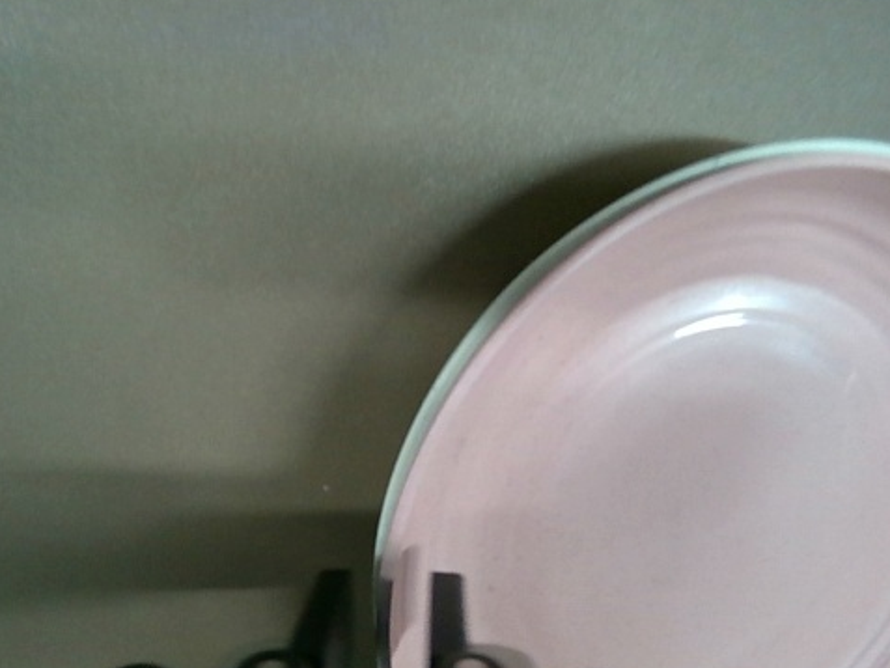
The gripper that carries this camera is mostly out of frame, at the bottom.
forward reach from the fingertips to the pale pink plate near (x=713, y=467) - 2.2 cm
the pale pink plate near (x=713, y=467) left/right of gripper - right
